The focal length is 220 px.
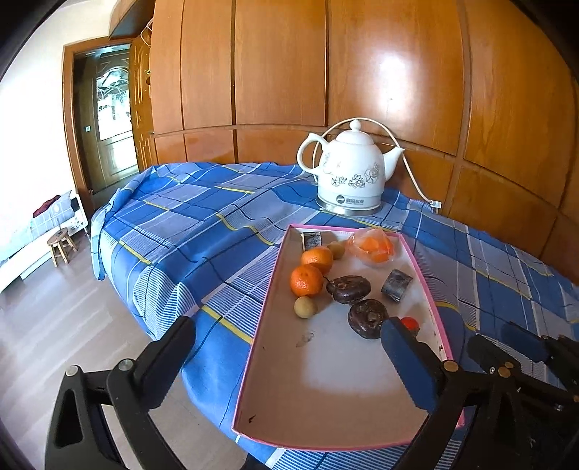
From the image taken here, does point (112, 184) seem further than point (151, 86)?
Yes

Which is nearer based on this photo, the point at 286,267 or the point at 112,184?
the point at 286,267

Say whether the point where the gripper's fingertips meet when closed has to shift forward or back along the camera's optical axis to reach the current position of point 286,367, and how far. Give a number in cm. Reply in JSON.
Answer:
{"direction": "forward", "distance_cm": 5.7}

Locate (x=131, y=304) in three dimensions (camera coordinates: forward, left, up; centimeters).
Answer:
(30.9, 27.1, -9.1)

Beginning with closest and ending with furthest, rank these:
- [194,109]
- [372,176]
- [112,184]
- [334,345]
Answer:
[334,345]
[372,176]
[194,109]
[112,184]

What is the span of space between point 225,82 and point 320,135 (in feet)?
1.489

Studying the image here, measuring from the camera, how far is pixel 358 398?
0.518 feet

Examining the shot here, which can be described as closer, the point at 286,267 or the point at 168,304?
the point at 168,304

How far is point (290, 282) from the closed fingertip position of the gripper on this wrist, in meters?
0.120

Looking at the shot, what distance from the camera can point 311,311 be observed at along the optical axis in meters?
0.227

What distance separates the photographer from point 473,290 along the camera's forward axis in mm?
265

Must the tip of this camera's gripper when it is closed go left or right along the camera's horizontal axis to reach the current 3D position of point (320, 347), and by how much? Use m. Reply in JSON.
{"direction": "right", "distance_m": 0.033}

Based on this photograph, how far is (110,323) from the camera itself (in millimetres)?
798

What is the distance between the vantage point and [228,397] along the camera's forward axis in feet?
0.568

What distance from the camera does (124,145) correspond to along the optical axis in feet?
9.586

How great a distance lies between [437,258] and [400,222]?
120 millimetres

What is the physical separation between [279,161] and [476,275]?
0.676m

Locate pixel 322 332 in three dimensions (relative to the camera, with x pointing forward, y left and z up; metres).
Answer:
(0.221, -0.036, -0.084)

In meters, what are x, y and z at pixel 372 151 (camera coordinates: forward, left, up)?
(0.394, -0.171, 0.203)

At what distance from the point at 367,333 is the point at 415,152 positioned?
1.666 feet

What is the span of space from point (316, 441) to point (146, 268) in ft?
1.074

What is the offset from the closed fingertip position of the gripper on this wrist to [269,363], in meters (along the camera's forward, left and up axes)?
(0.059, 0.017, -0.070)

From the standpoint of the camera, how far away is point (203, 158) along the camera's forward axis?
92.5 centimetres

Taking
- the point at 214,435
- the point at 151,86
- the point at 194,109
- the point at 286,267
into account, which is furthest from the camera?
the point at 151,86

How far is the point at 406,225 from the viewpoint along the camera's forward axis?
408 millimetres

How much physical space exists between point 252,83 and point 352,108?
0.371 metres

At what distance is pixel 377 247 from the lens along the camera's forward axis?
27.4cm
